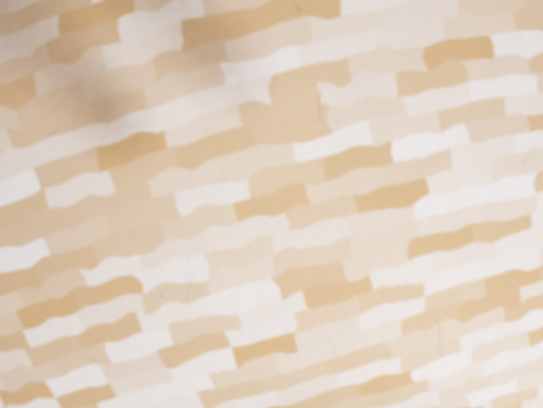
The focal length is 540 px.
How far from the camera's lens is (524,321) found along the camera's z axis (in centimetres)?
22.2

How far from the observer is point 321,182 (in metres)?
0.201

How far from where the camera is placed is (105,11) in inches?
7.14

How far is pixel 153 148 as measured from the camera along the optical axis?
0.195 metres

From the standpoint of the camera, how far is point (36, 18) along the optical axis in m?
0.180

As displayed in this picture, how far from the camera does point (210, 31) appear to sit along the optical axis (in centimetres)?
18.5

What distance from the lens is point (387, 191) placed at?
8.01 inches

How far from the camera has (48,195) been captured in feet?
0.644

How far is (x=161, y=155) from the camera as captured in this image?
0.196 metres
